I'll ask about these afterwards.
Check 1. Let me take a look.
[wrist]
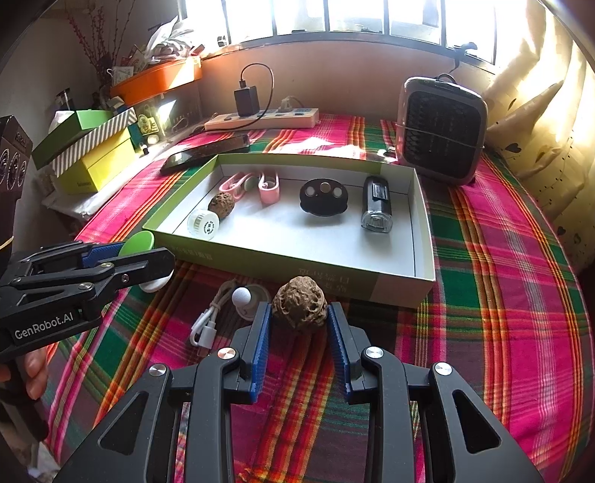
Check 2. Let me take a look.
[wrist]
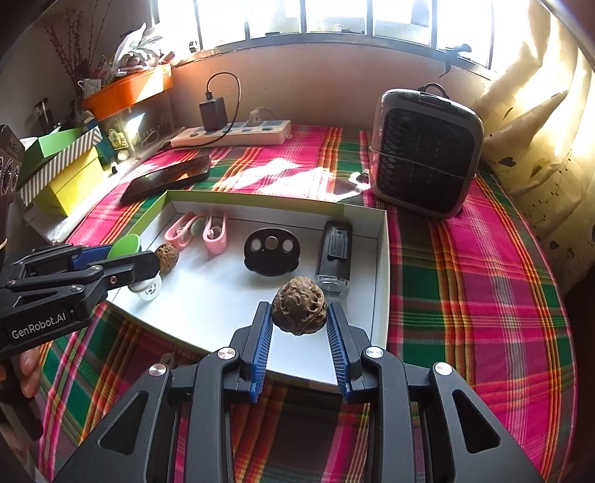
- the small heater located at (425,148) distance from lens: 18.7 centimetres
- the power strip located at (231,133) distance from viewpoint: 38.9 centimetres
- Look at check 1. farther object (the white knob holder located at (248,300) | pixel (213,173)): pixel (213,173)
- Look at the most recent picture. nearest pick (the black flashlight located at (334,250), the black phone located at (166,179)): the black flashlight
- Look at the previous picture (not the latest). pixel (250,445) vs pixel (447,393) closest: pixel (447,393)
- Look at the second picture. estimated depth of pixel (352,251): 20.4 centimetres
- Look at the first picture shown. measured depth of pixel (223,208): 21.8 centimetres
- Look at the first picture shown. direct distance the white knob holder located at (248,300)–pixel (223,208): 11.5 centimetres
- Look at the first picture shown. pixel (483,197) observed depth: 24.2 centimetres
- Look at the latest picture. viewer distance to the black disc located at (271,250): 18.8 centimetres
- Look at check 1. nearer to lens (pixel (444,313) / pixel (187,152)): pixel (444,313)
